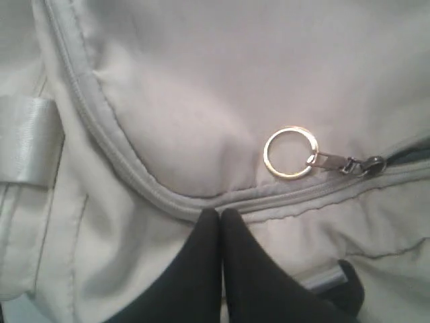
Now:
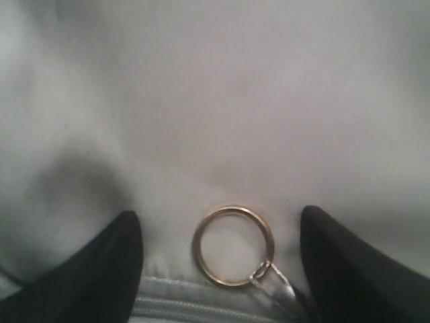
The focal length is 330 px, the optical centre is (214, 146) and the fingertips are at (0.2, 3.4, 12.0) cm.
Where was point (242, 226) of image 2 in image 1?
[292, 140]
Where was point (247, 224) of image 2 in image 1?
[294, 137]
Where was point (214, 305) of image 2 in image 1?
[291, 190]
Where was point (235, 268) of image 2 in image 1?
[295, 165]
